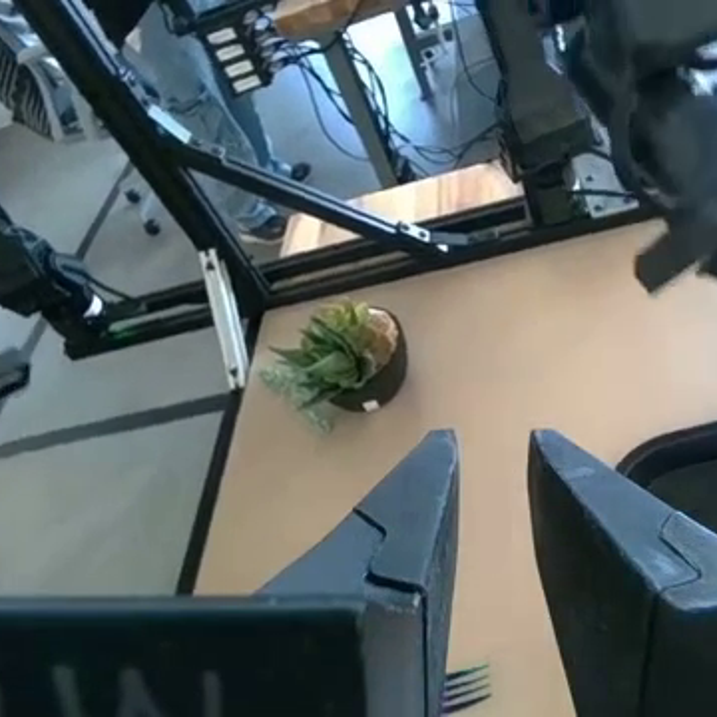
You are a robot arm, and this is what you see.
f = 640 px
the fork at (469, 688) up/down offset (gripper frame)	0.311m down
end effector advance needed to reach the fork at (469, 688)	0.234m
